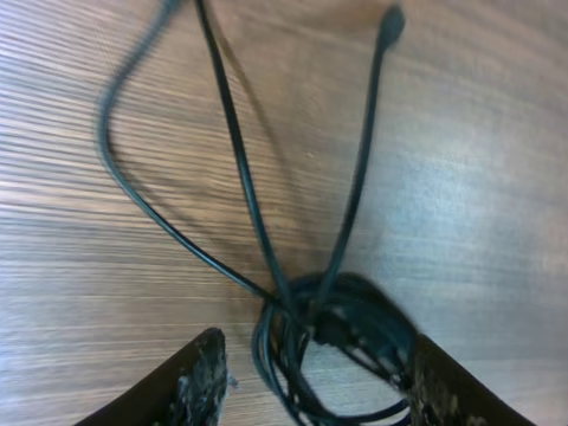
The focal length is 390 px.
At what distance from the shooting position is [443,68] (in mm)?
205

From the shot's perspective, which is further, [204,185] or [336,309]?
[336,309]

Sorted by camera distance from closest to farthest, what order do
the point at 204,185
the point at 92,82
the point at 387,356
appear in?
the point at 92,82, the point at 204,185, the point at 387,356

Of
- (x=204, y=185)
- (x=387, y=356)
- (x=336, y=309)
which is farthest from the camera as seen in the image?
(x=387, y=356)

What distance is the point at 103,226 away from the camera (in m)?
0.174

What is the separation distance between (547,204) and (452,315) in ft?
0.356

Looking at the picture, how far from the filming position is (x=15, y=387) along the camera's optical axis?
181 millimetres

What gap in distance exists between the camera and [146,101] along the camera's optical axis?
165mm

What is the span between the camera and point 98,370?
0.627 ft

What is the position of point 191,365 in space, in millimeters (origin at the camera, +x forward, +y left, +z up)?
(74, 17, -29)

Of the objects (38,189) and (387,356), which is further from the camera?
(387,356)

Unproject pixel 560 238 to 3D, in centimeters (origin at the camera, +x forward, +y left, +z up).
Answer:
(28.0, -21.7, -2.0)

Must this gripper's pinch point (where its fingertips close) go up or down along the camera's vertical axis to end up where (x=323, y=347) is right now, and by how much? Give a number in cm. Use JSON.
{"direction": "down", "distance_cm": 4.8}

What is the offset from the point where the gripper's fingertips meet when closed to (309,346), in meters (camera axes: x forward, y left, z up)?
(0.134, -0.007, -0.046)

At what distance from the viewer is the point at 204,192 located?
183mm

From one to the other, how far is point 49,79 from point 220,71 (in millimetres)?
64

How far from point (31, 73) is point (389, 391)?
26.9 cm

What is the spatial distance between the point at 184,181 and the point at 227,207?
0.024 metres

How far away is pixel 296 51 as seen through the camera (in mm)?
178

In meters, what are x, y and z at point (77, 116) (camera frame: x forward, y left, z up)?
(0.159, 0.081, 0.038)

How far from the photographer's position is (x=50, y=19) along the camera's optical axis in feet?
0.485

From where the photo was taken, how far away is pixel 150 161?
0.172m

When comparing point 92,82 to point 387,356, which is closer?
point 92,82

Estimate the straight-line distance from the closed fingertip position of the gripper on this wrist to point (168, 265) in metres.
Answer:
0.112

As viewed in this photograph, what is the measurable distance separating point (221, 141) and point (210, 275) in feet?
0.218

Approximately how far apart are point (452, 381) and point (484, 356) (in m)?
0.273

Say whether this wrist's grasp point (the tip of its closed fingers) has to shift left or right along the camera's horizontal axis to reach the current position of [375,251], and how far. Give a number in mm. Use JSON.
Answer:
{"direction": "right", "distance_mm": 46}
